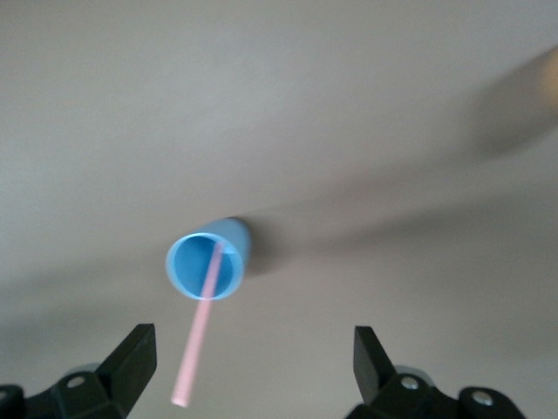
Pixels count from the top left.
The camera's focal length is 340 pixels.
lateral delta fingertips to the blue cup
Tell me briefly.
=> Roughly 10.0 cm to the left.
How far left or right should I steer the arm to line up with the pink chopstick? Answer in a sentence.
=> My estimate is 7.0 cm to the left.
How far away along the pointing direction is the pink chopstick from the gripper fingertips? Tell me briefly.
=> The pink chopstick: 9.4 cm.
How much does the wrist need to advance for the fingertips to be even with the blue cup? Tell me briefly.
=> 24.7 cm from the fingertips.
